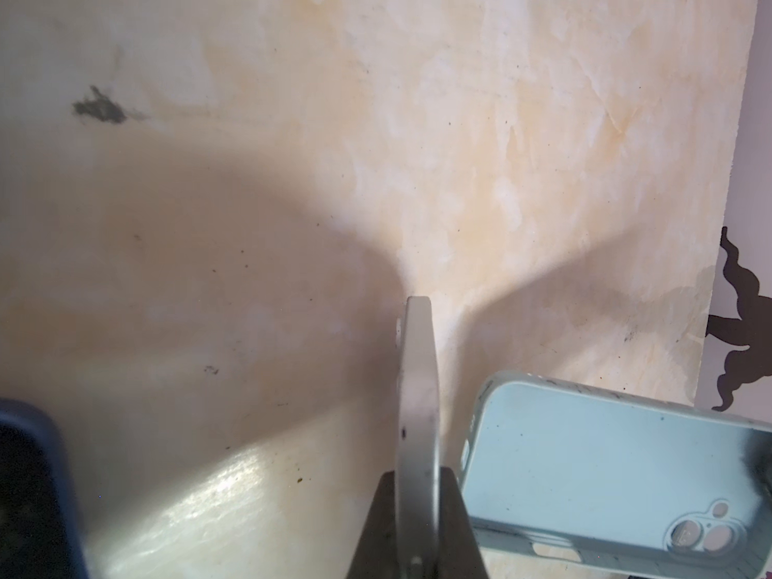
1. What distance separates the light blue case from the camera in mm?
The depth is 151 mm.
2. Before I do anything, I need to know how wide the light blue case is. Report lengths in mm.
Looks like 77 mm.
